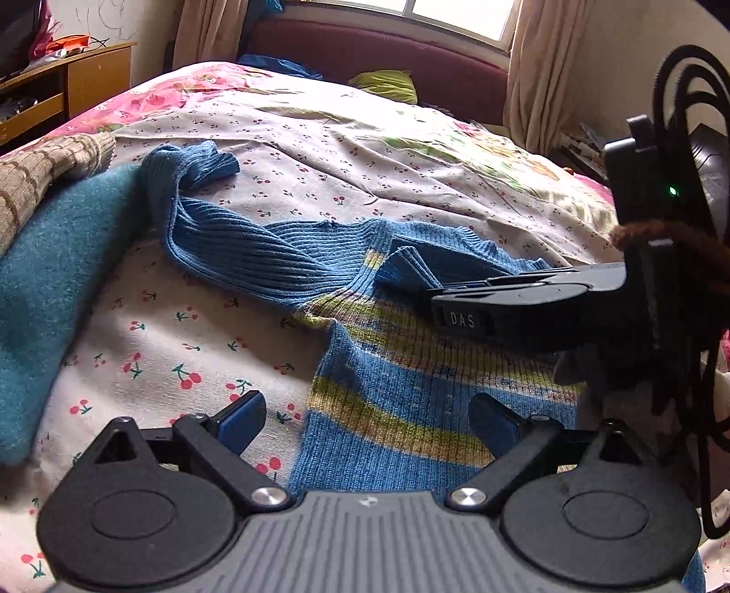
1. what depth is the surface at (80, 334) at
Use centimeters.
17.3 cm.
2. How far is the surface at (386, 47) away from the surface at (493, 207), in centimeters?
179.3 cm.
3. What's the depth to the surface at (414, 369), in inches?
8.6 in.
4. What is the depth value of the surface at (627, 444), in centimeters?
6.8 cm.
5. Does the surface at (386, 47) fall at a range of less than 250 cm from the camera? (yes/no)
Yes.
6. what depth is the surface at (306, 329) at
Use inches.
8.9 in.
